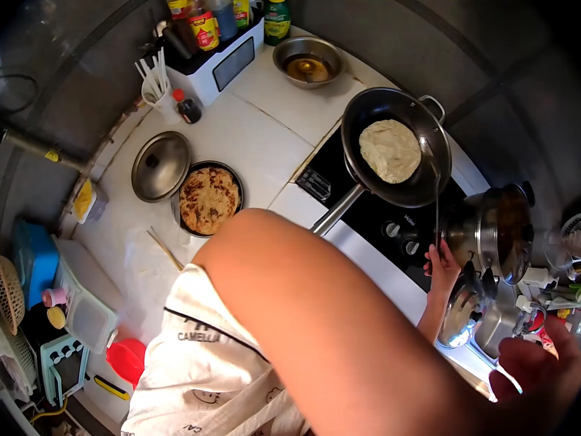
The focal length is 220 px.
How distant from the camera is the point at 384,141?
1.880ft

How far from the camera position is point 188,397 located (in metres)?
0.087

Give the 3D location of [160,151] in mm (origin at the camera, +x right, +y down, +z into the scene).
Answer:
(-389, -200, 563)

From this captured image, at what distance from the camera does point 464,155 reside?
0.590m

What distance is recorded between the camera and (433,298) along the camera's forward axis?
337 millimetres

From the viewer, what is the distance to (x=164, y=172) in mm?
553

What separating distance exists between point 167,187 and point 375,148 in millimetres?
597

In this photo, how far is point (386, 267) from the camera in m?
0.558

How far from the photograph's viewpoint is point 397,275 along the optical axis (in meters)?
0.573

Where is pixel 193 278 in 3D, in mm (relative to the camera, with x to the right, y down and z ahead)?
(-61, 38, 127)

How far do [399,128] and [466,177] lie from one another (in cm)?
38.9

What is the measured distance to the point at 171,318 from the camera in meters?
0.114

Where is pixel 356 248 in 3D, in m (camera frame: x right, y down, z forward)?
(0.169, 0.078, 0.553)

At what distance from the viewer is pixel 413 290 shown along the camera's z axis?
561 mm
